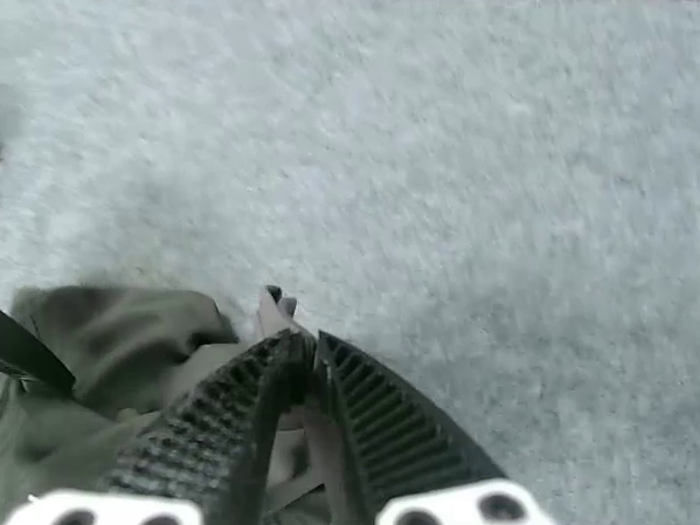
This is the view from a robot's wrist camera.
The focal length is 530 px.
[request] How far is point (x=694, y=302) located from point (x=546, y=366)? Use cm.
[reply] 8.6
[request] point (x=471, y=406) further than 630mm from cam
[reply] no
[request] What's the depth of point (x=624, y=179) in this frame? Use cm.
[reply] 32.0
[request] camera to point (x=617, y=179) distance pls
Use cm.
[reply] 32.1
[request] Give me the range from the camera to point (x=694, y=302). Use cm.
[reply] 29.4
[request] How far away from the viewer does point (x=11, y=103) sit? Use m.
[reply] 0.439
